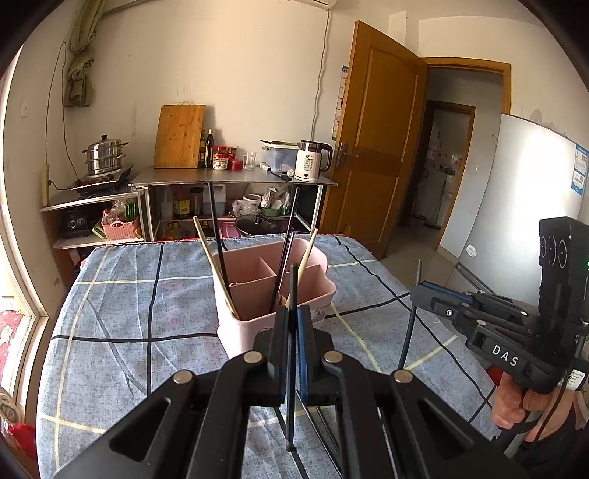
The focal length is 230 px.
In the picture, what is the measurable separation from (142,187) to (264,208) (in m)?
0.84

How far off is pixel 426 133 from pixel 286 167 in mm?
2492

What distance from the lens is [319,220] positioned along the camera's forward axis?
1583 mm

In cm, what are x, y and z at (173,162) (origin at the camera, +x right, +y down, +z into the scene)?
(-75.2, -58.5, 123.1)

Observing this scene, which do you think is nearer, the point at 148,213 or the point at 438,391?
the point at 438,391

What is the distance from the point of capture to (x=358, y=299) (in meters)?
0.45

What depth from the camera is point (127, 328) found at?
11.08 inches

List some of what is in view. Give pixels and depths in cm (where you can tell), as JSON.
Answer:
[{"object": "wooden door", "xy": [375, 147], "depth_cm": 140.1}, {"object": "steamer pot", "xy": [103, 155]}, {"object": "metal shelf", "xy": [228, 177], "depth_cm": 116.6}, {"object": "blue checked tablecloth", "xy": [122, 316], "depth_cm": 29.5}, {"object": "pink utensil basket", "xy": [235, 331], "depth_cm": 24.0}, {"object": "black chopstick", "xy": [291, 372]}]

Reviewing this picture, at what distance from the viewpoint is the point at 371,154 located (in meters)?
1.43

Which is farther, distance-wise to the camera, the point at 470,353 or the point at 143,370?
the point at 470,353

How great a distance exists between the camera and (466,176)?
1970 millimetres

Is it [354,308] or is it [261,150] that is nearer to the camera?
[354,308]

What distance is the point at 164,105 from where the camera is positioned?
105.2 centimetres

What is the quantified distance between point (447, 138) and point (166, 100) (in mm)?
3626

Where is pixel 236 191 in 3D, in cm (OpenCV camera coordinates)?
(-39.0, -44.1, 154.8)

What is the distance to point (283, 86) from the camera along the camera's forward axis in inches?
50.47

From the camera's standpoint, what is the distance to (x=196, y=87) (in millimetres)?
1083

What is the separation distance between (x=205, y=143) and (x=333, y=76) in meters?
1.10
